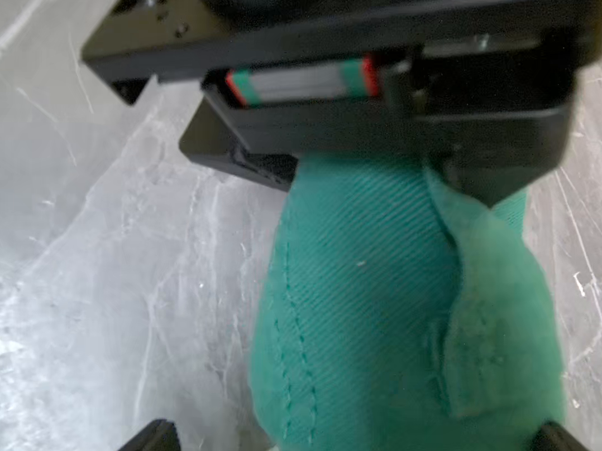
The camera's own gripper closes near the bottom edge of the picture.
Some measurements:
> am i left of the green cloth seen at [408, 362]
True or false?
true
